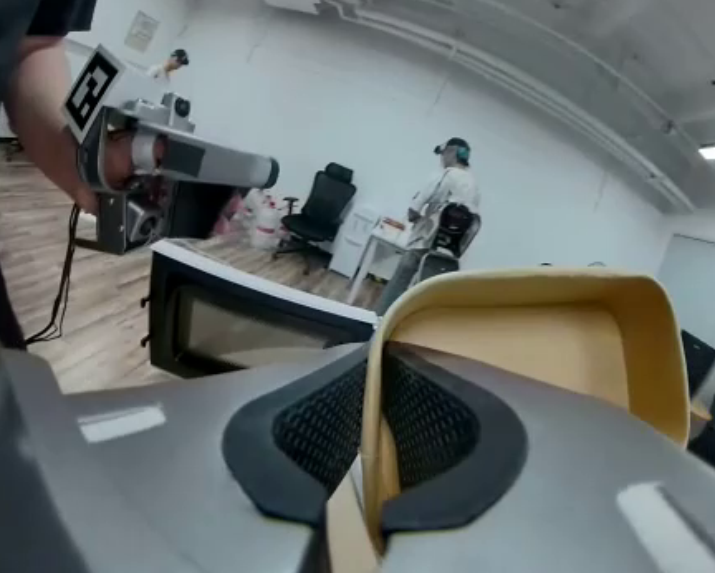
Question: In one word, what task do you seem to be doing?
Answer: Carrying

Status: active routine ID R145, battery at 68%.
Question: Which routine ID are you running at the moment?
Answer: R145

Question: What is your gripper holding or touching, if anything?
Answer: A yellowish open container

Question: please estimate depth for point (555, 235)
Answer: About 2.47 m.

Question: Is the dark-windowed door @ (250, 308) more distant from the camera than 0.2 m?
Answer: Yes.

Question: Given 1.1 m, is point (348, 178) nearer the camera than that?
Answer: No.

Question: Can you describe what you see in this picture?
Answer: A gripper holds a yellowish open container in a white-walled room with a wood-look floor, with a dark-windowed door, an office chair and people in caps beyond it.

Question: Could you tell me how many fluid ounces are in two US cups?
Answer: Two US cups equal 16 US fluid ounces.

